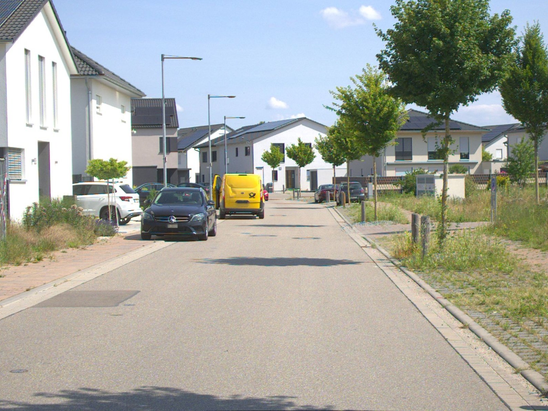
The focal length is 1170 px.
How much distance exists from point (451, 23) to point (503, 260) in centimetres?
437

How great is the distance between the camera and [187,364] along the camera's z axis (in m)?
9.94

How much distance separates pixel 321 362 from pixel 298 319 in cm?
337

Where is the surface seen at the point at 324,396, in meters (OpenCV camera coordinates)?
(0.37, 1.36, 8.45)

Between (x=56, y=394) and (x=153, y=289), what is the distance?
8584 mm

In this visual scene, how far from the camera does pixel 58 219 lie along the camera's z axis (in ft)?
96.2

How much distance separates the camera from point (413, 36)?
71.2ft

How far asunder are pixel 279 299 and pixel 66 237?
41.3 feet

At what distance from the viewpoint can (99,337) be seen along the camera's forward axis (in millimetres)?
11714

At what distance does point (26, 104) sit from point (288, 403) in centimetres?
2743

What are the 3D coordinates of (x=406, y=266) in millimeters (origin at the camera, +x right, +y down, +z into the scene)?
(2401, 1094, 21223)

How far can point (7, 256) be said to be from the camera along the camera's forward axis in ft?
71.4

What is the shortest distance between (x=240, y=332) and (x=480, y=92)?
11.0 meters

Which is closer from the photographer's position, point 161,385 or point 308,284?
point 161,385

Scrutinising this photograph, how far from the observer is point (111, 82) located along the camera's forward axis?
49.8 meters

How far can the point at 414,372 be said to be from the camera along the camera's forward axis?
31.4ft

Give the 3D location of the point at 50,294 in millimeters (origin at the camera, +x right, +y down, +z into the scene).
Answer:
(-3087, 1220, 16256)

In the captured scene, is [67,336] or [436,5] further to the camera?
[436,5]

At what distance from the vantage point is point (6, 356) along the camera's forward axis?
10.5 metres

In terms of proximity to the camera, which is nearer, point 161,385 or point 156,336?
point 161,385

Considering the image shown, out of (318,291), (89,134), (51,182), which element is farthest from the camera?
(89,134)

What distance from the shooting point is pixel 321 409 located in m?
8.04

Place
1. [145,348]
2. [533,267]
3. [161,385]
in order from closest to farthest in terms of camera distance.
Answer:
1. [161,385]
2. [145,348]
3. [533,267]
